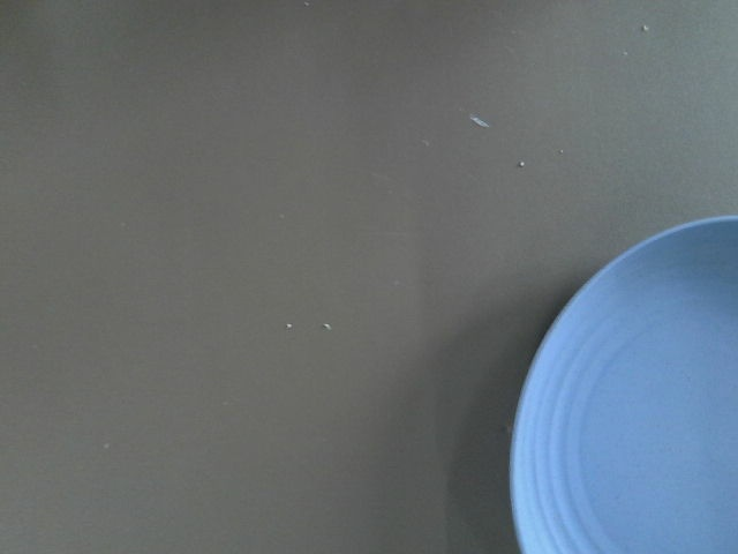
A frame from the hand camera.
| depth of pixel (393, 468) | 25.4 centimeters |
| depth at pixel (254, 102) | 25.2 centimeters |
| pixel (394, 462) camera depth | 25.5 centimeters |
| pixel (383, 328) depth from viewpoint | 25.6 centimeters |
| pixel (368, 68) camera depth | 25.9 centimeters |
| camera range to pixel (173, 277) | 24.5 centimeters |
